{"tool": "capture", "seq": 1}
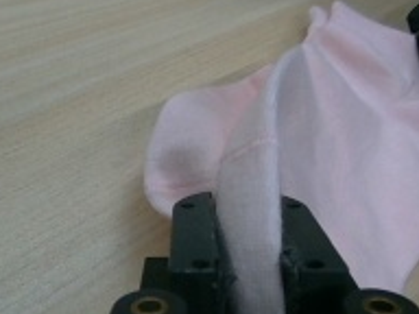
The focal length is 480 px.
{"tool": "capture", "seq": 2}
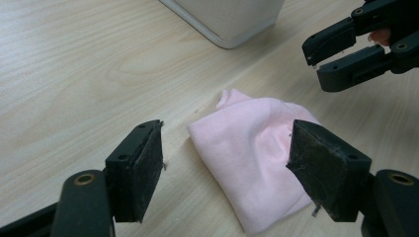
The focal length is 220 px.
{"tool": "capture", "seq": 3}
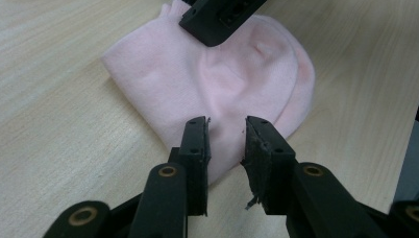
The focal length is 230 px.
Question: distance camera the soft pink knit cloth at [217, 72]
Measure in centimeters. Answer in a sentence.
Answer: It's 11 centimeters away.

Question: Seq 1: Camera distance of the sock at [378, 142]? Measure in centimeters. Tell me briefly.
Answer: Somewhere near 18 centimeters.

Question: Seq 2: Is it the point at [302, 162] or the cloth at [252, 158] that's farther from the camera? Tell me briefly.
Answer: the cloth at [252, 158]

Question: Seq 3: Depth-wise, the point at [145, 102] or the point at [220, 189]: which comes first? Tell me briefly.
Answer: The point at [145, 102].

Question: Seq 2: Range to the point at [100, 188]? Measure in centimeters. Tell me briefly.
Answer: Roughly 6 centimeters from the viewpoint.

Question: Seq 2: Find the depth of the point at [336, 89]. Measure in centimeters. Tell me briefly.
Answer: Depth: 16 centimeters.

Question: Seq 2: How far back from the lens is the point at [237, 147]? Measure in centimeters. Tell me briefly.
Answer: 15 centimeters.

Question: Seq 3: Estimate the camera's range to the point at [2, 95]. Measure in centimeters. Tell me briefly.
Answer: Around 10 centimeters.

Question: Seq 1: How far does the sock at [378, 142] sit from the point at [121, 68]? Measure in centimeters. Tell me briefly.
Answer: Around 10 centimeters, point to point.

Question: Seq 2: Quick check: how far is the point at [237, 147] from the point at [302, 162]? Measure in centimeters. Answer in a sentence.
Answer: It comes to 6 centimeters.

